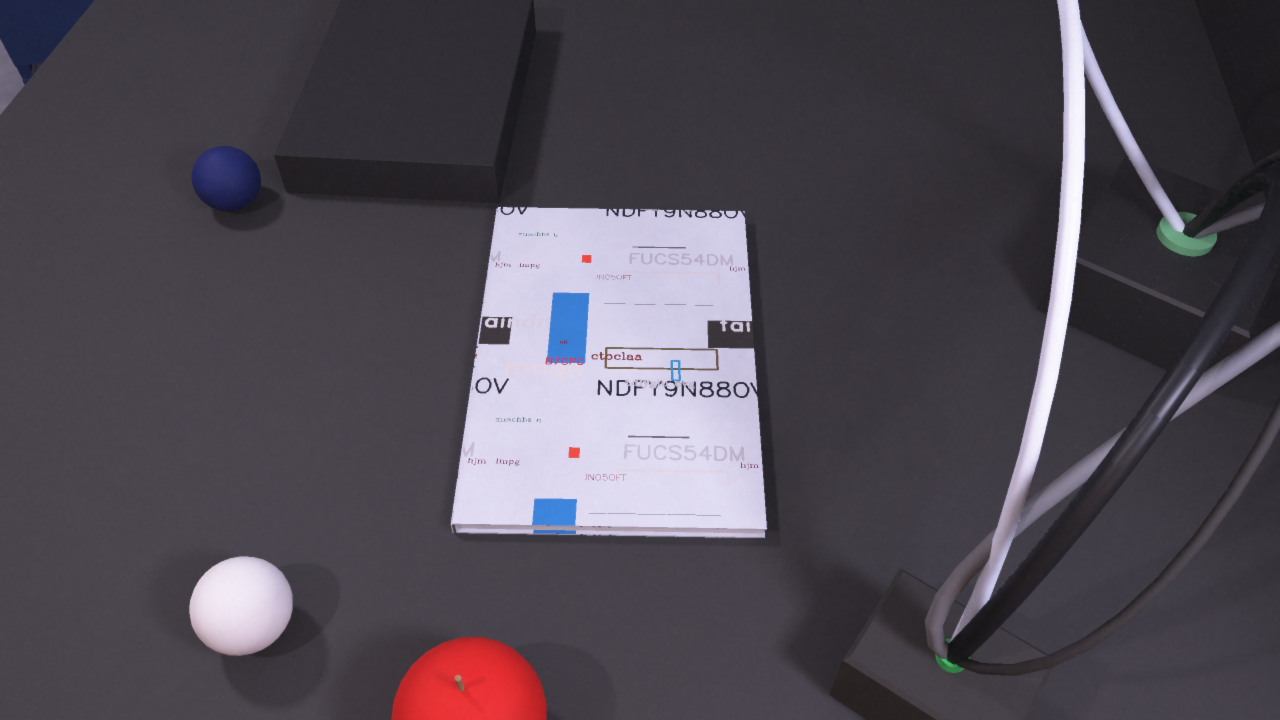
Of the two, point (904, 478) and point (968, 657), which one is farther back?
Point (904, 478) is more distant.

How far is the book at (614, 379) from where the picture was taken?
Somewhere near 56.3 cm.

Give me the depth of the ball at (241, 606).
Around 44.6 cm.

